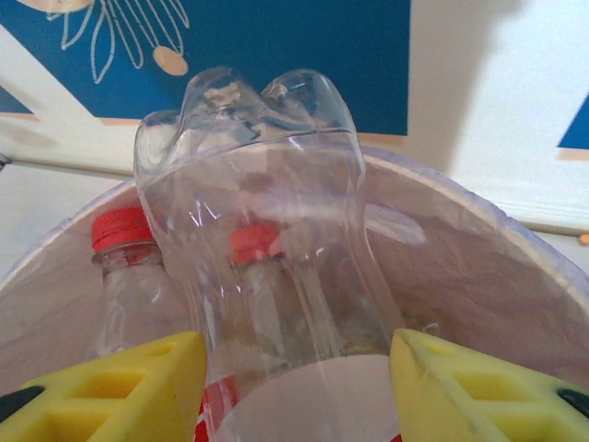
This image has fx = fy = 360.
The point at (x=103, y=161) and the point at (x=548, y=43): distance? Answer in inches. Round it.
24
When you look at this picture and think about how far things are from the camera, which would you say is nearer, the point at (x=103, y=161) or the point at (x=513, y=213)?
point at (x=513, y=213)
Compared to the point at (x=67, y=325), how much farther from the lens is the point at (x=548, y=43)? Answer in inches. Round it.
2
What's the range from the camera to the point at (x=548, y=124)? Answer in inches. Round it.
11
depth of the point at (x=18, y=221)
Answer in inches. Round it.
25
